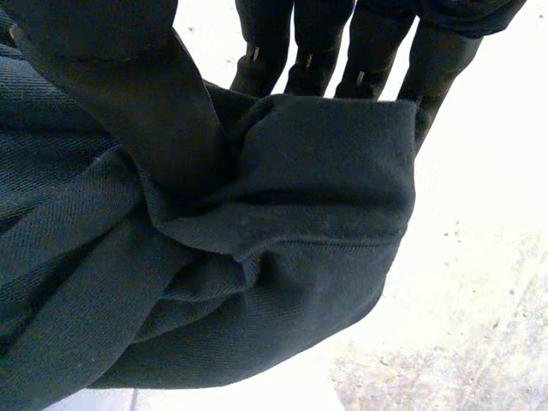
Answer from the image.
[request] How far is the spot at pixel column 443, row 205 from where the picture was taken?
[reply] around 56.0 centimetres
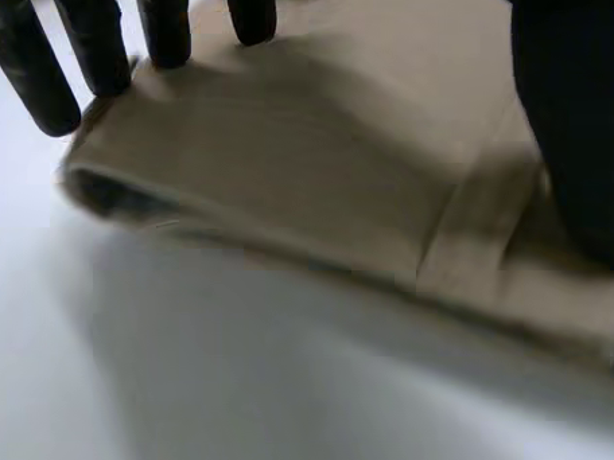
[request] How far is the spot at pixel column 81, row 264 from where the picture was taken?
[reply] around 18.7 centimetres
